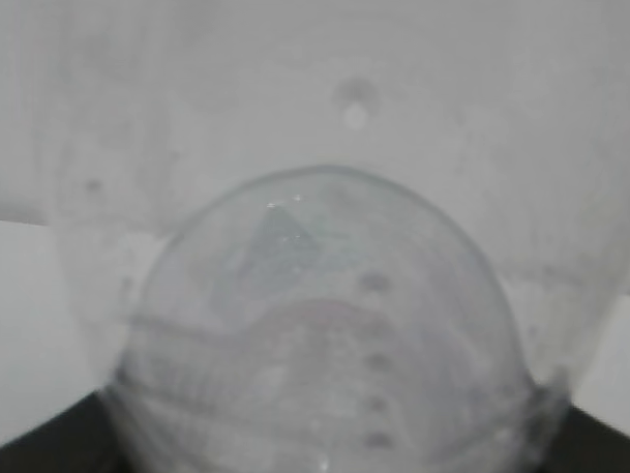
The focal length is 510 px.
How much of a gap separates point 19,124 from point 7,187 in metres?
0.063

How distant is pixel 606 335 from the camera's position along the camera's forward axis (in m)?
0.329

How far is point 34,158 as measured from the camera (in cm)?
39.6

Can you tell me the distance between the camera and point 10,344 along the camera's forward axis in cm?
31.2

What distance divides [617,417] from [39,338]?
1.099 ft

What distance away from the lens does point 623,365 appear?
1.014ft

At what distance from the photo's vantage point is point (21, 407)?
27.7 centimetres

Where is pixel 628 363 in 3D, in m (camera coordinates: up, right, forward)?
(-0.077, 0.189, 0.310)

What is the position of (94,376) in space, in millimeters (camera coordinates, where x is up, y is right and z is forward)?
(-79, -125, 294)

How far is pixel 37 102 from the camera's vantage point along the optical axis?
37.3 cm

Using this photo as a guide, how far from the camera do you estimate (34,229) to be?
0.409m

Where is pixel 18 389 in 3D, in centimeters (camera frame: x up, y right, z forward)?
(-8.4, -16.3, 28.5)

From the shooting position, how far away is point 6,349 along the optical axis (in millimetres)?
308

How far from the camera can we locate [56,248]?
388 millimetres
